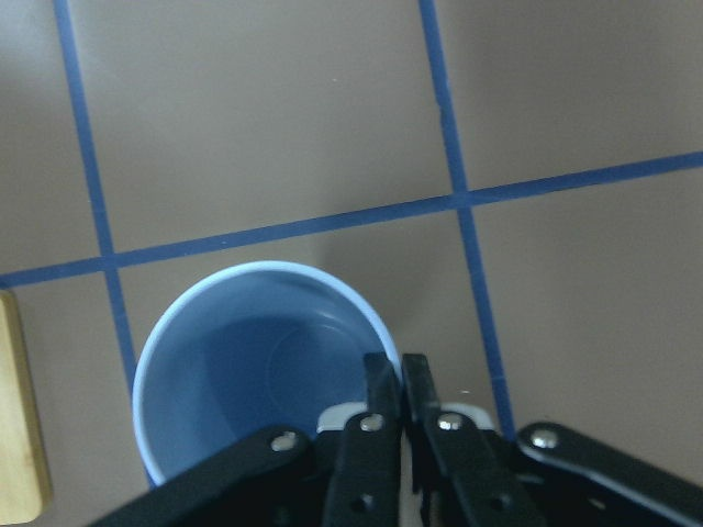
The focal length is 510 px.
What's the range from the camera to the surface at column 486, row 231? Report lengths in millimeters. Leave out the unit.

329

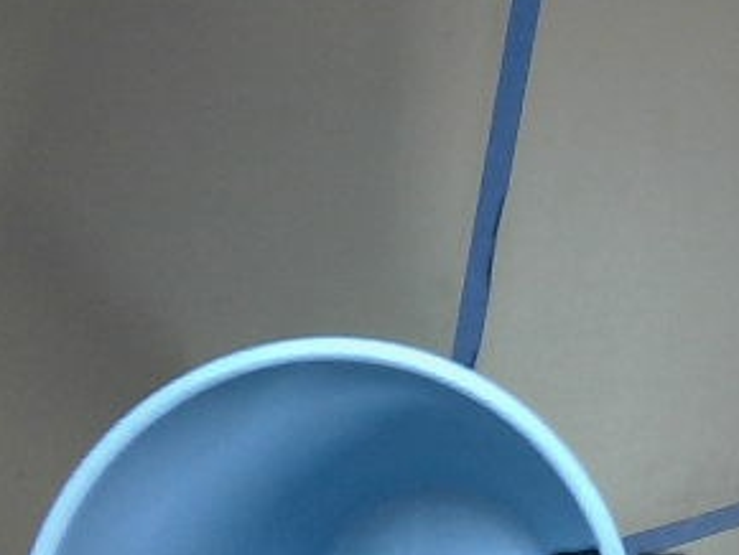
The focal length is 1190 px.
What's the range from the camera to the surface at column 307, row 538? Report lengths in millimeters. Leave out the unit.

211

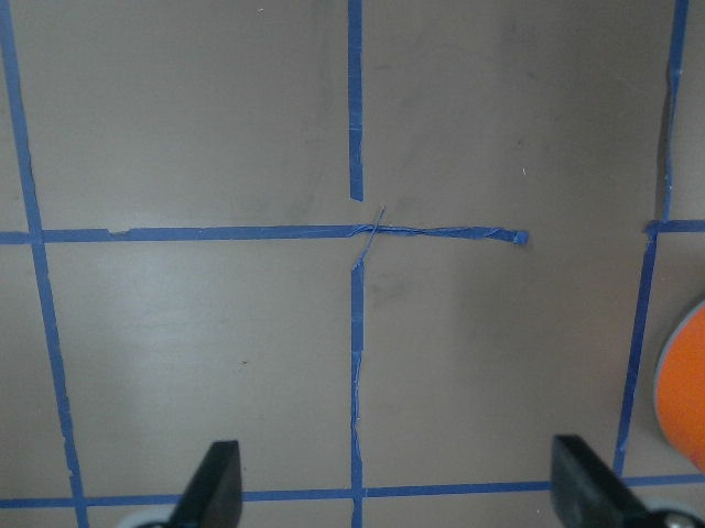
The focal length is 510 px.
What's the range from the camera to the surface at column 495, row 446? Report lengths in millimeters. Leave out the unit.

446

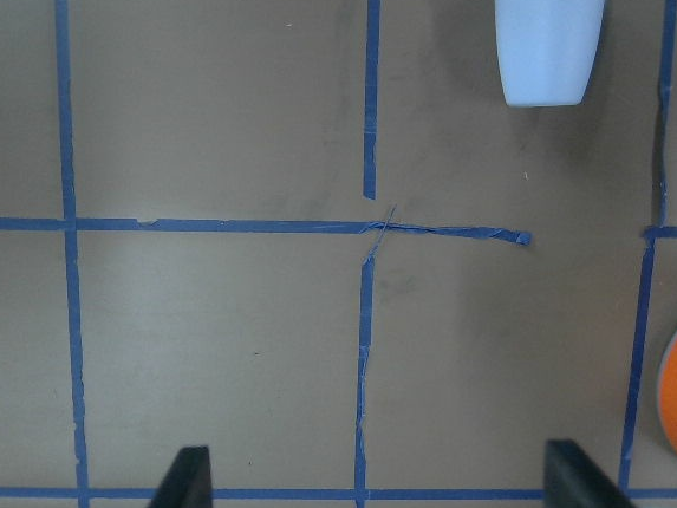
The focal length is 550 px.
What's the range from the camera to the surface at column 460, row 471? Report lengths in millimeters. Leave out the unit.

480

